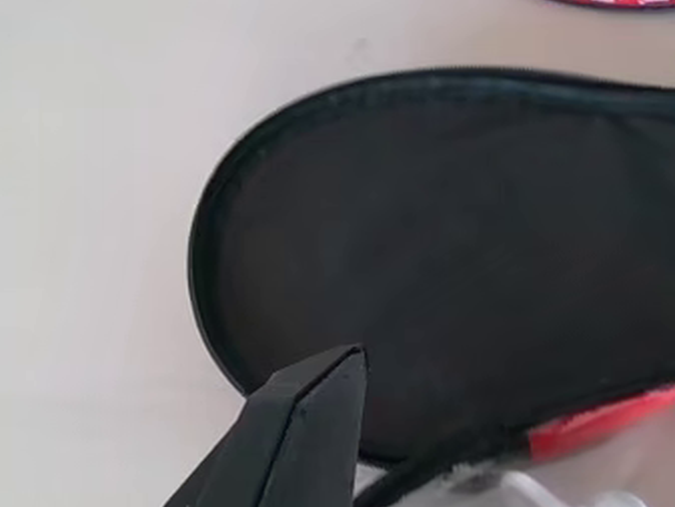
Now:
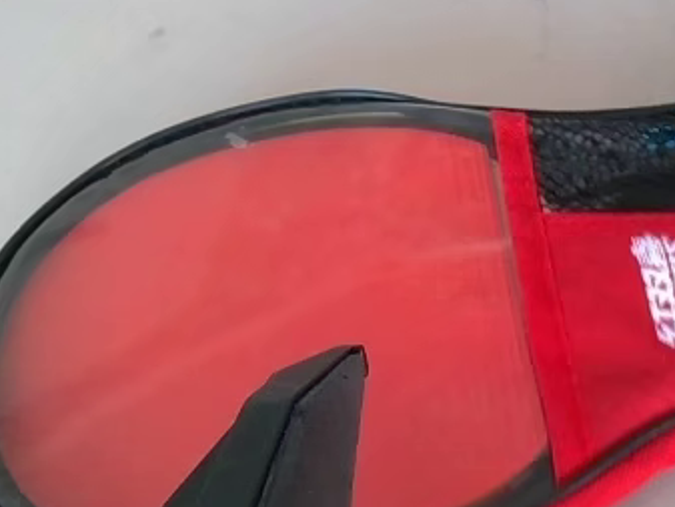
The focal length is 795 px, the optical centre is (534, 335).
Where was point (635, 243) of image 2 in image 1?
moved
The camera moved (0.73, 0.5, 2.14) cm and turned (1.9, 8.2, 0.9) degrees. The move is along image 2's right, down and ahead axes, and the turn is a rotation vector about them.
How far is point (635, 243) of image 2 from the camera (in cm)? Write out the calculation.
In image 1: it moved, so can't triangulate
Estimated depth ≈ 26.0 cm
